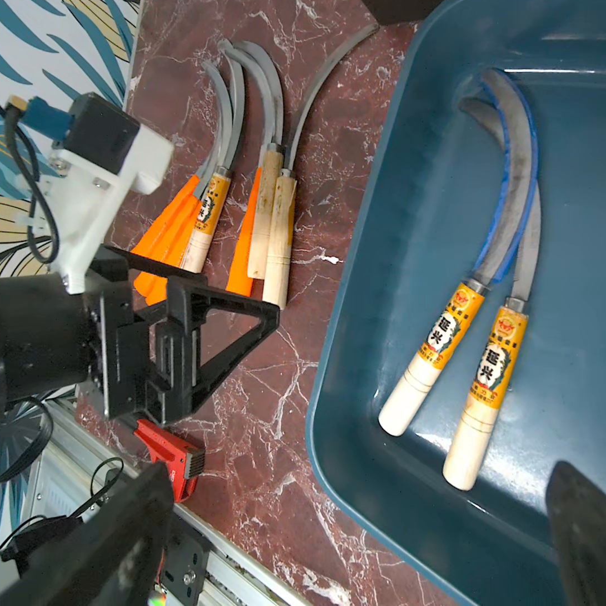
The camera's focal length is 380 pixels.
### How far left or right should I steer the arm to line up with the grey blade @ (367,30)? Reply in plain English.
Roughly 0.3 in right.

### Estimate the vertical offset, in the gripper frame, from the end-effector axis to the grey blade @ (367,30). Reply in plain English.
You'd move 4.6 in up.

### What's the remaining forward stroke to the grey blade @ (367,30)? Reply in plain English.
14.5 in more.

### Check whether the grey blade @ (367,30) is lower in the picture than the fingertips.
No.

